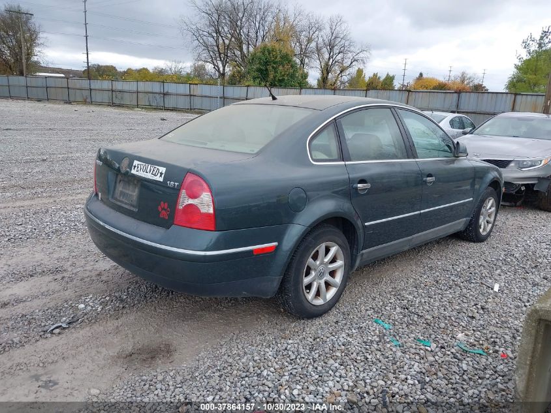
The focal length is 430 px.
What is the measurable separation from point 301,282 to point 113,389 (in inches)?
54.8

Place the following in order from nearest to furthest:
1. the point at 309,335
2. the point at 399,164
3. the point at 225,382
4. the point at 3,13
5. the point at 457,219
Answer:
the point at 225,382 < the point at 309,335 < the point at 399,164 < the point at 457,219 < the point at 3,13

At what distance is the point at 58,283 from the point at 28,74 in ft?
195

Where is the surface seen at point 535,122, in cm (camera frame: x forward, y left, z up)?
(828, -497, 161)

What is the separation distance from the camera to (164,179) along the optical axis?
2.82 meters

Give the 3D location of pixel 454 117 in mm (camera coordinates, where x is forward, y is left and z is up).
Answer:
(12386, -5117, 2563)

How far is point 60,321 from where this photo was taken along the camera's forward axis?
3.14 meters

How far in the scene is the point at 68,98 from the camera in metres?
37.6

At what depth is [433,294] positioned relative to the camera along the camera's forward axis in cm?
389

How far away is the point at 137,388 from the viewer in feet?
8.24

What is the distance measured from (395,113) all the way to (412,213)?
969 millimetres

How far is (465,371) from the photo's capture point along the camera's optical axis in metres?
2.80

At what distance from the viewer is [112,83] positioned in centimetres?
3549

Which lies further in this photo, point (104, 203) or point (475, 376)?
point (104, 203)

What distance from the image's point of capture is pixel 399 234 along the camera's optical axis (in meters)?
3.92

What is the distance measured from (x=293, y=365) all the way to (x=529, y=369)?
4.35 feet

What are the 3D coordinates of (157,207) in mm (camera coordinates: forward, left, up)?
(2841, 779, -9)

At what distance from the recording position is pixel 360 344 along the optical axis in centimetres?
304

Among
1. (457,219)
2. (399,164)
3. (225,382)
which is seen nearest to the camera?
(225,382)

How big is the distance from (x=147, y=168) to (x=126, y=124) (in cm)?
1771

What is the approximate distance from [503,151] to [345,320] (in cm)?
531

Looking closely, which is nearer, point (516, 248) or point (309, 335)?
point (309, 335)
